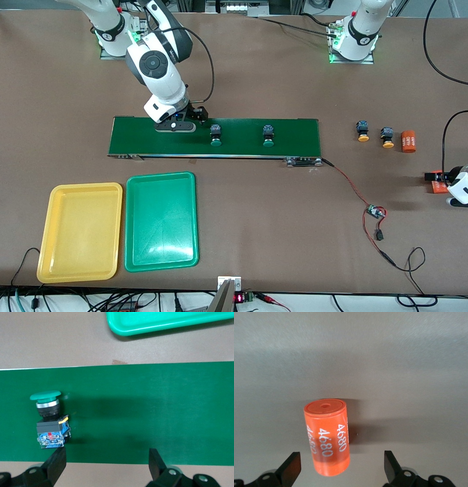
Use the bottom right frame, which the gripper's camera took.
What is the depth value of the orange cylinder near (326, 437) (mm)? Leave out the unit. 146
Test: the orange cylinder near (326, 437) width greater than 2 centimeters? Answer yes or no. Yes.
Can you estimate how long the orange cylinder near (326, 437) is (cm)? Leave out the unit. 9.0
